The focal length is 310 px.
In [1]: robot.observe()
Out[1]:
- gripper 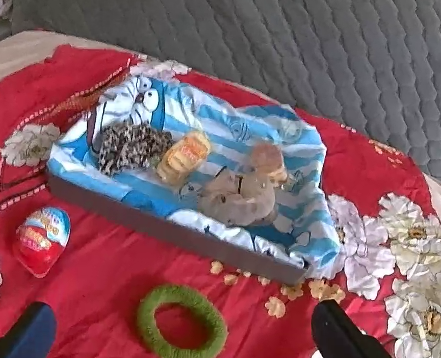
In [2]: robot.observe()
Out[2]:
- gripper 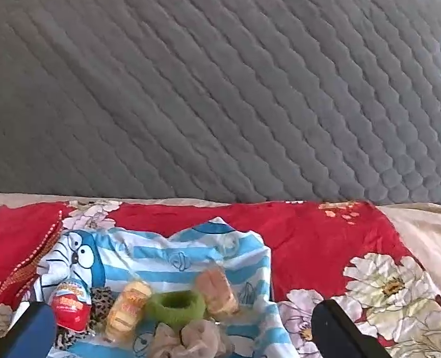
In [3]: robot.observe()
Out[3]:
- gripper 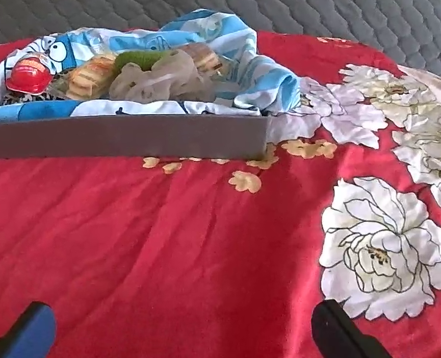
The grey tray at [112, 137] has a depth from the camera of 22.6 centimeters.
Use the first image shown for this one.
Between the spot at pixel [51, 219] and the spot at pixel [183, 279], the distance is 14.0 centimeters.
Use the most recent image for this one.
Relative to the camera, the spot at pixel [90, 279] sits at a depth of 15.0 centimeters.
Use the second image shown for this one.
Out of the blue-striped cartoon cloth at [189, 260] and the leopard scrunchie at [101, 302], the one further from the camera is the blue-striped cartoon cloth.
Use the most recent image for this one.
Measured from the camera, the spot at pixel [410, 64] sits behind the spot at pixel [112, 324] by 48.3 centimeters.
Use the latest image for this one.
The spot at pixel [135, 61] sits 26.4 centimeters from the camera.
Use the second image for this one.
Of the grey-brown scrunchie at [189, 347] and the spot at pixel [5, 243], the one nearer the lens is the grey-brown scrunchie at [189, 347].
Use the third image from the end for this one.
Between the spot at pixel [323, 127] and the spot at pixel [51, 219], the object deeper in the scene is the spot at pixel [323, 127].
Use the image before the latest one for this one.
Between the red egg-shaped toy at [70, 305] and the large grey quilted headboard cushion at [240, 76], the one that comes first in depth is the red egg-shaped toy.
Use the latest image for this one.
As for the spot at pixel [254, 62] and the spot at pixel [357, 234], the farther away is the spot at pixel [254, 62].
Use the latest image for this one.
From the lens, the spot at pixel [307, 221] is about 17.8 centimeters away.
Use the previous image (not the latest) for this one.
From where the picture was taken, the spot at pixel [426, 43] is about 55.9 centimeters away.
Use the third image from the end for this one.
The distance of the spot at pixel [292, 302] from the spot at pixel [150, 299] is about 14.2 centimeters.
